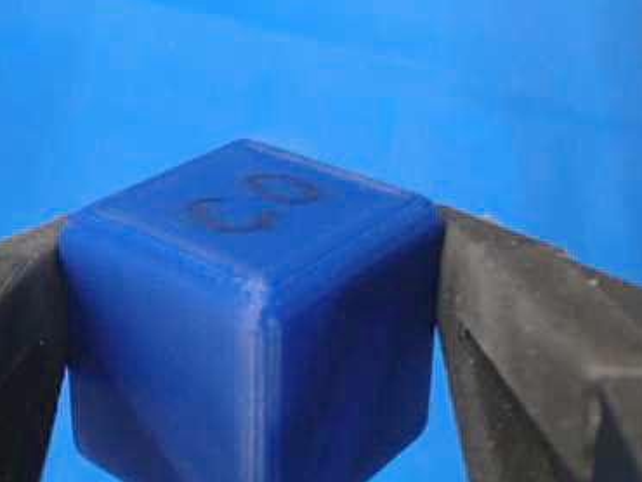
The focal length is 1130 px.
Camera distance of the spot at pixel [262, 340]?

4.8 inches

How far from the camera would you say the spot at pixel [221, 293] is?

4.8 inches

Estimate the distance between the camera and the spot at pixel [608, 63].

23.0 inches

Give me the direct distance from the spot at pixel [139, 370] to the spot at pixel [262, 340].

0.9 inches

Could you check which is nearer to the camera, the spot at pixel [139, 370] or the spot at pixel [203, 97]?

the spot at pixel [139, 370]

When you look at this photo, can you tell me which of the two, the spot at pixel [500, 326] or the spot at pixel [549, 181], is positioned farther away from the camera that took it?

the spot at pixel [549, 181]

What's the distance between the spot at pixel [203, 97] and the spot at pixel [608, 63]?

8.5 inches

